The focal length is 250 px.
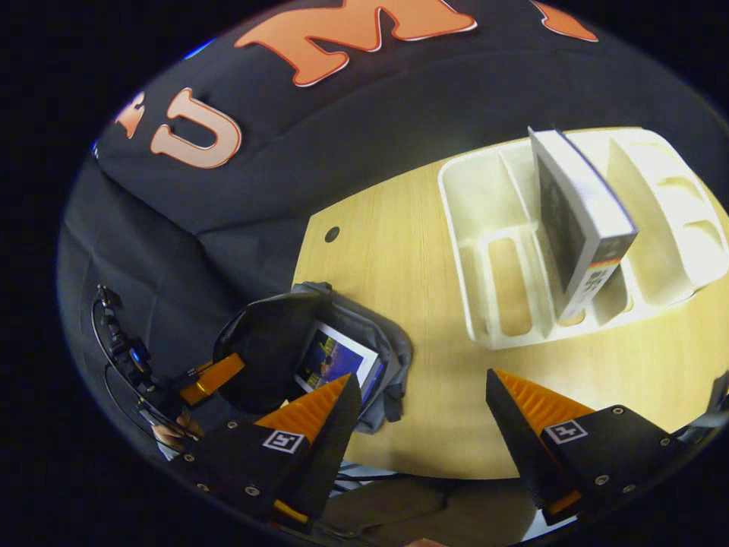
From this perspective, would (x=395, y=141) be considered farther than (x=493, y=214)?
Yes

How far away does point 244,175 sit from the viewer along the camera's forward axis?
0.601 meters

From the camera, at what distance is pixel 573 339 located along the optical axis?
0.743 feet

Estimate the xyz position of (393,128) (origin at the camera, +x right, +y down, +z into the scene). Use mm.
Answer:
(47, -369, 454)

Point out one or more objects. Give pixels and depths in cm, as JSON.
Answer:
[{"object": "blue book", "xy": [335, 357], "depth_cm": 42.5}, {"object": "white bookshelf", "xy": [479, 190], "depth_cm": 29.5}, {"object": "open schoolbag", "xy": [392, 357], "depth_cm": 35.8}]

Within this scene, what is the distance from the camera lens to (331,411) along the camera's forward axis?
4.02 inches

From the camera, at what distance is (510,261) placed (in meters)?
0.332

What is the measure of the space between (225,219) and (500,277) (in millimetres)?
913

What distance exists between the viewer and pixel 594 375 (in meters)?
0.182

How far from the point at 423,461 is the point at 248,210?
3.012ft

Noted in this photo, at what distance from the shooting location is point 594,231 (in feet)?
0.322

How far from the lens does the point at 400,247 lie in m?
0.512

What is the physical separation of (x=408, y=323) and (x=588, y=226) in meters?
0.347

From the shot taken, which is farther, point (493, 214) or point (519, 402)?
point (493, 214)

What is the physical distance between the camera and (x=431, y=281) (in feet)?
1.395

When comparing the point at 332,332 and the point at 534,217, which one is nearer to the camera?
the point at 534,217

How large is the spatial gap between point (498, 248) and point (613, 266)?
0.251m

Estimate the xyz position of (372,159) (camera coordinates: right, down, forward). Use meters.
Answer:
(0.008, -0.331, 0.564)
